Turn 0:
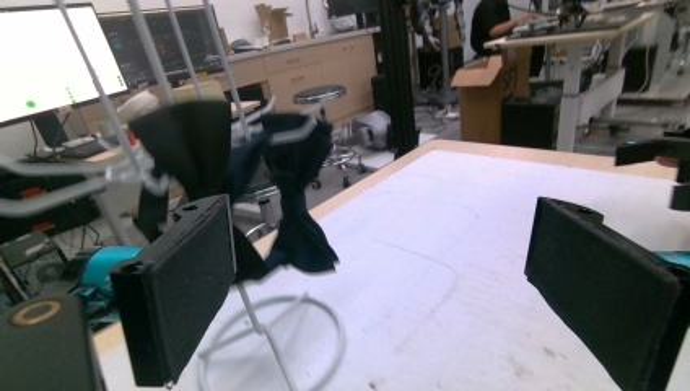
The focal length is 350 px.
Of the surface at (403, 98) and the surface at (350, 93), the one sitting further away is the surface at (350, 93).
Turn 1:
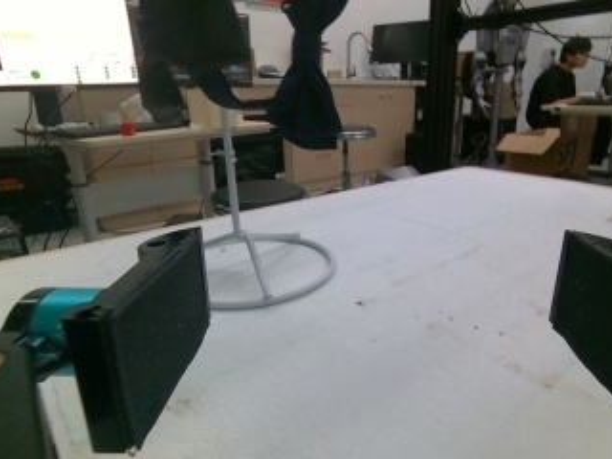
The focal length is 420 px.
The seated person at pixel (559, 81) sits 327 cm from the camera.
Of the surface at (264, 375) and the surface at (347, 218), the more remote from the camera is the surface at (347, 218).
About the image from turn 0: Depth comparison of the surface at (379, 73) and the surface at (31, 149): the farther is the surface at (379, 73).
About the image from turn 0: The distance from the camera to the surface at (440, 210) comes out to 51 cm.
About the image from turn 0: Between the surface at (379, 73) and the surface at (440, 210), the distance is 325 cm.
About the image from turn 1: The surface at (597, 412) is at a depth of 17 cm.
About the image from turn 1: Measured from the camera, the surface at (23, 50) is 141 cm away.
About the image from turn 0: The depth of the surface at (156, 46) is 166 cm.
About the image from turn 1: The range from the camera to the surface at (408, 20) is 383 cm.
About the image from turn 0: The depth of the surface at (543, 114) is 203 cm.
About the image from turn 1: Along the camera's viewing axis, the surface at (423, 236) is 40 cm out.
